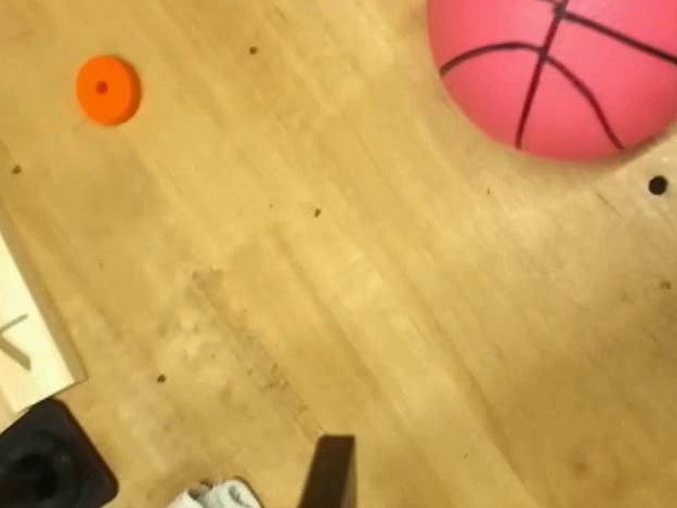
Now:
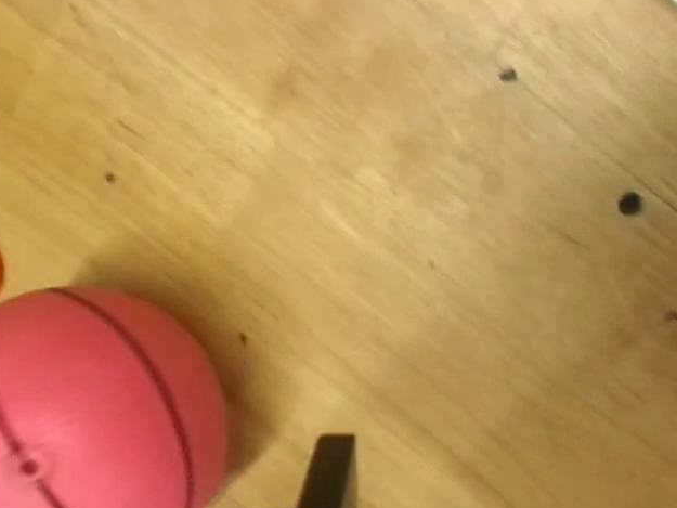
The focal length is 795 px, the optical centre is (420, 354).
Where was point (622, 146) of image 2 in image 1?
[665, 137]
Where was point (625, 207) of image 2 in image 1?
[653, 186]
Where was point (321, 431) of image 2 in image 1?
[355, 307]
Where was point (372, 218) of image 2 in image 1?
[452, 141]
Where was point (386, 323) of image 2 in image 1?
[436, 230]
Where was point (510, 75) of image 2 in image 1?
hidden
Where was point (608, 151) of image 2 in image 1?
[653, 138]
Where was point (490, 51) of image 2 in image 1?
hidden
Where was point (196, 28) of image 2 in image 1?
out of view
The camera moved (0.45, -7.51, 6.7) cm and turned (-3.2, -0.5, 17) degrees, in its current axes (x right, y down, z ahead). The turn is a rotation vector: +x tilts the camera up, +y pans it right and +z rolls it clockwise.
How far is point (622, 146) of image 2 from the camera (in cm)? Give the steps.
Same point in image 1: (665, 137)
Lens distortion: small
Corrected for the turn = (665, 137) rotated by (3.2, 0.5, -17) degrees = (595, 23)
Parallax in y = 23 - 146 = -123 px
Pixels from centre = 23 - 354 = -331 px
Depth = (focal length · move down - pixels from centre · move ahead) / parallax = (795 · (-7.51) - (-331) · 6.7) / (-123) = (-5970.45 - (-2217.7)) / (-123) = -3752.75 / (-123) = 30.5 cm
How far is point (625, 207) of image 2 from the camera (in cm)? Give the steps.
Same point in image 1: (653, 186)
Lens distortion: small
Corrected for the turn = (653, 186) rotated by (3.2, 0.5, -17) degrees = (597, 76)
Parallax in y = 76 - 207 = -131 px
Pixels from centre = 76 - 354 = -278 px
Depth = (focal length · move down - pixels from centre · move ahead) / parallax = (795 · (-7.51) - (-278) · 6.7) / (-131) = (-5970.45 - (-1862.6)) / (-131) = -4107.85 / (-131) = 31.4 cm
